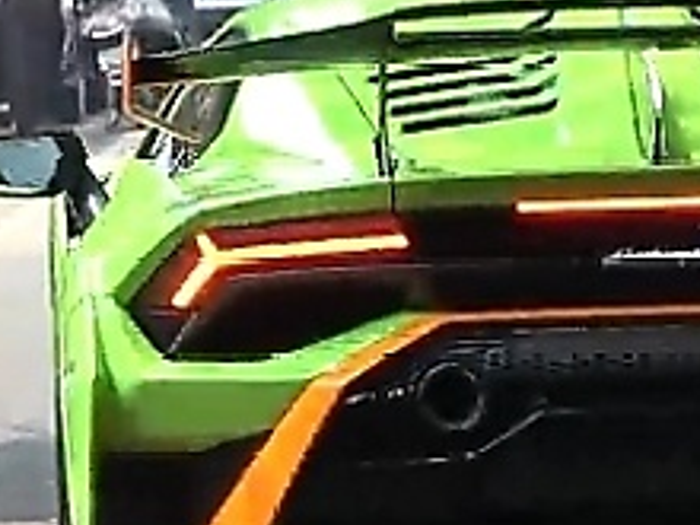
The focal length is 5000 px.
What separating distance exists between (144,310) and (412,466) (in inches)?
20.0

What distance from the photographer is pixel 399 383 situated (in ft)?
25.3

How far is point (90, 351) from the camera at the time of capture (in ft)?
26.0

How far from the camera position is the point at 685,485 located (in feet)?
25.4

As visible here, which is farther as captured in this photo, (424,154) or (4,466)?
(4,466)

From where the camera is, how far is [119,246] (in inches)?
317

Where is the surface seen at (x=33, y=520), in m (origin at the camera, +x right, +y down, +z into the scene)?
(-0.73, 0.59, 11.46)

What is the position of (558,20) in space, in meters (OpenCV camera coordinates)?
(0.36, -0.42, 8.72)

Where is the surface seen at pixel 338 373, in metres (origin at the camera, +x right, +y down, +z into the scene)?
(-0.02, 0.17, 7.72)

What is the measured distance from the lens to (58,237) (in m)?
9.28

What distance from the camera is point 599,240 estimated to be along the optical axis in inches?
306

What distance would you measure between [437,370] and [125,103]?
4.88ft

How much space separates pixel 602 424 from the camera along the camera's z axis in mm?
7692

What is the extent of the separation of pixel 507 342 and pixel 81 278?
851mm

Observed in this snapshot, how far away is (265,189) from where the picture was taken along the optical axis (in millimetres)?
7896

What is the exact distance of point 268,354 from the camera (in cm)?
782

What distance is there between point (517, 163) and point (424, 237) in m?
0.20

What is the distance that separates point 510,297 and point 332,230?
11.7 inches

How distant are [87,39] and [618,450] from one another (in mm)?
19650

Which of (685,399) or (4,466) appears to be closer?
(685,399)
